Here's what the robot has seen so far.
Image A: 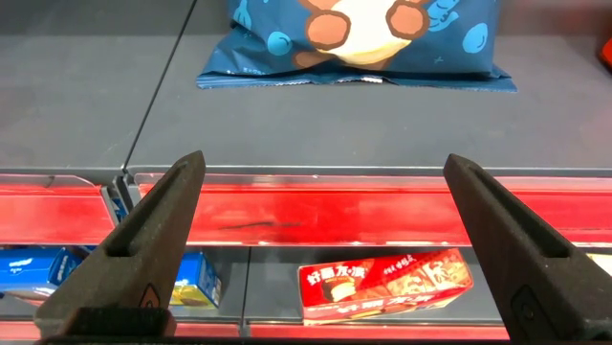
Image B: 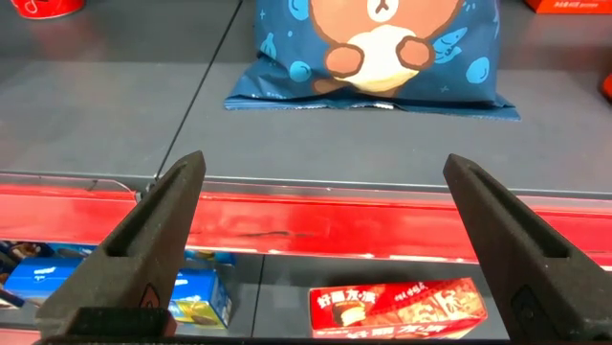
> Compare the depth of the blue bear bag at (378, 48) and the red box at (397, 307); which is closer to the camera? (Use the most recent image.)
The blue bear bag is in front.
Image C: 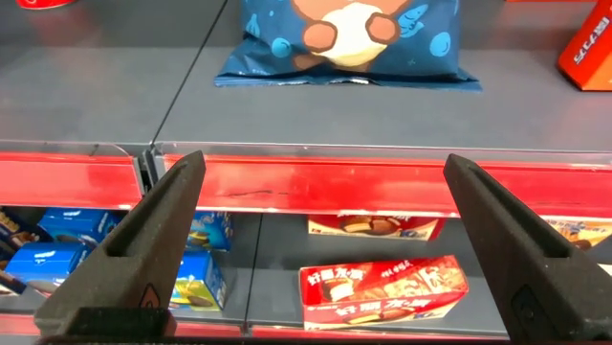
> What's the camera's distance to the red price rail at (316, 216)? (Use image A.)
About 17.9 cm from the camera.
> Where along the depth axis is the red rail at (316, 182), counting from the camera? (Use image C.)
The camera is 21.3 cm from the red rail at (316, 182).
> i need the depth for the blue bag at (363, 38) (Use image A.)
Maybe 17.8 cm.
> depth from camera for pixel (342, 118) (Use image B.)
About 22.8 cm.
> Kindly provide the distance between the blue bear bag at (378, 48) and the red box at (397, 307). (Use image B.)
Roughly 36.5 cm.
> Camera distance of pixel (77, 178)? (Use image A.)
Pixel (77, 178) sits about 17.2 cm away.
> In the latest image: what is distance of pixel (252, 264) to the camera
It's about 58.2 cm away.
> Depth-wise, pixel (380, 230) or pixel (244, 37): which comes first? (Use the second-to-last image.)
Pixel (380, 230) is nearer the lens.
